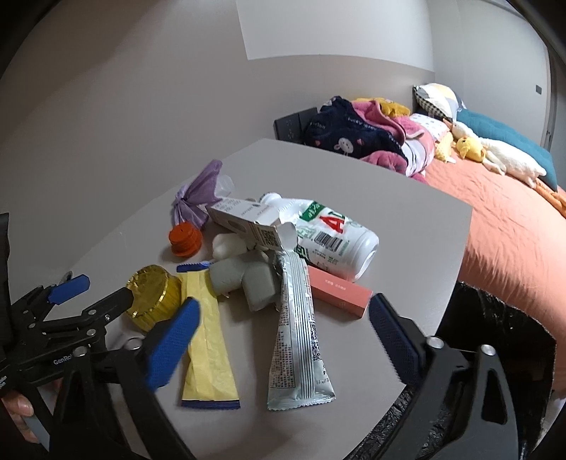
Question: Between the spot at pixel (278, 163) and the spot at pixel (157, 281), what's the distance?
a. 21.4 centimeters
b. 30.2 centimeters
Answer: b.

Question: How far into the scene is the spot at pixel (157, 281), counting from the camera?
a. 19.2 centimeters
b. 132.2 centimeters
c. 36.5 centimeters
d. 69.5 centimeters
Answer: a.

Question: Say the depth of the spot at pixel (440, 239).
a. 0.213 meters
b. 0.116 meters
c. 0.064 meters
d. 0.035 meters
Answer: a.

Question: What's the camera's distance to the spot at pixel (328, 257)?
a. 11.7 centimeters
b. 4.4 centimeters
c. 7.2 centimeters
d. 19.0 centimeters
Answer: d.

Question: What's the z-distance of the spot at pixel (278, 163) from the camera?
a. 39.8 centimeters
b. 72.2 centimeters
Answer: a.

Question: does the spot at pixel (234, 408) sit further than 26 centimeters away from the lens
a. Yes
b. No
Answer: b.

